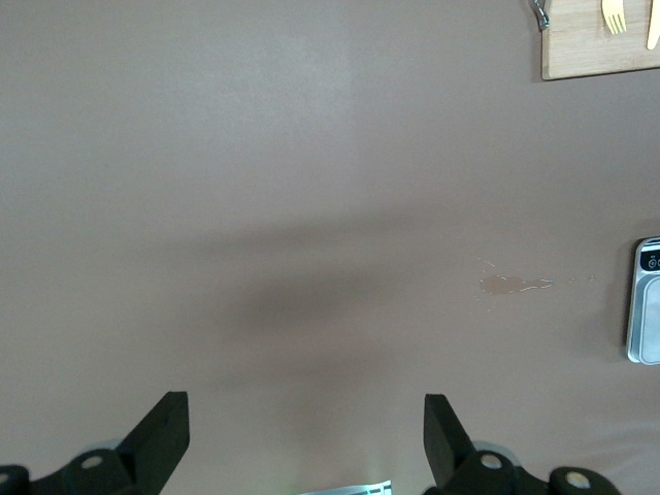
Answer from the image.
[request] Figure out whether pixel (631, 365) or pixel (286, 46) is nearer the camera. Tell me briefly.
[reply] I'd say pixel (286, 46).
[request] Estimate the distance that separates pixel (286, 46) and pixel (164, 292). Tell me briefly.
[reply] ~14.0 in
[request] Quick one: depth of pixel (490, 67)? Tell me briefly.
[reply] Maybe 20.1 in.
[request] What's the distance from my viewpoint to pixel (206, 176)? Tell me briefly.
[reply] The camera is 20.2 in from pixel (206, 176).
[request] Which is nearer to the camera, would you say: pixel (164, 292) or pixel (559, 433)? Tell me briefly.
[reply] Pixel (164, 292) is nearer.
[request] What's the depth to pixel (304, 393)? Tell me briefly.
[reply] Looks like 23.9 in.
[request] dist pixel (490, 67) to pixel (304, 393)? Tell me briefly.
[reply] 20.6 in or so.
